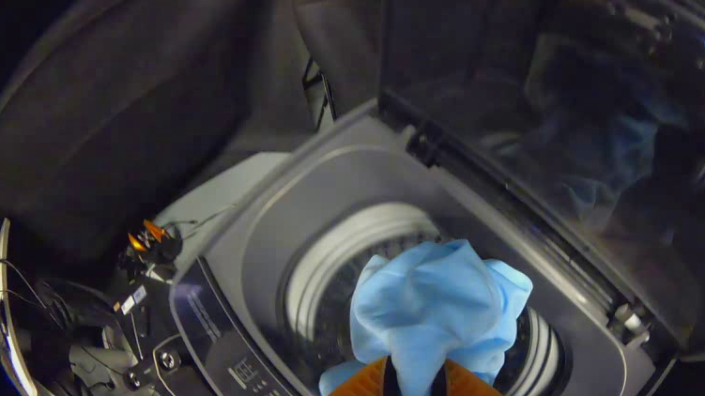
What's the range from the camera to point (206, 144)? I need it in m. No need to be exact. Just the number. 0.79
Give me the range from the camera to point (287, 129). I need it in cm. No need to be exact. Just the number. 70
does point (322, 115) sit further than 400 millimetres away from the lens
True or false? True.
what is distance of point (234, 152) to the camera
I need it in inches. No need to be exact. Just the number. 32
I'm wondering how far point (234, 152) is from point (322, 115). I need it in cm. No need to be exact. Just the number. 32
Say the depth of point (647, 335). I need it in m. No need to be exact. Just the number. 0.12
